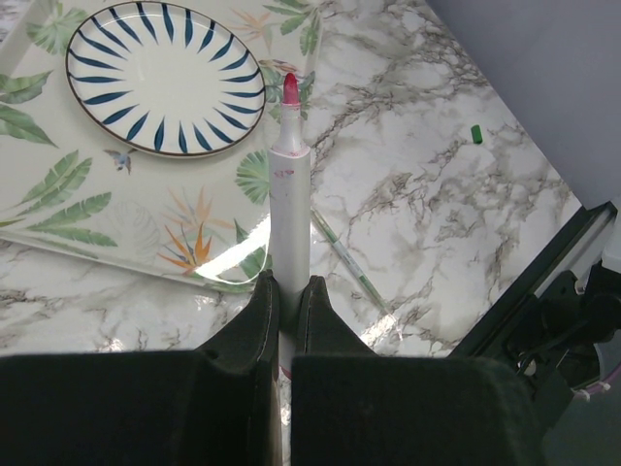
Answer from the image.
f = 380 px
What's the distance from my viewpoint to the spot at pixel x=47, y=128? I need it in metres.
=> 0.360 m
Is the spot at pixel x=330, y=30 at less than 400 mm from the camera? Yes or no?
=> no
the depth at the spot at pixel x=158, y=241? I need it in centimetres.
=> 36.5 cm
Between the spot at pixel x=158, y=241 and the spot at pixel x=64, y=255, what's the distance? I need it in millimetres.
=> 79 mm
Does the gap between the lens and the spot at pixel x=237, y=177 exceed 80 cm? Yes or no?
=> no
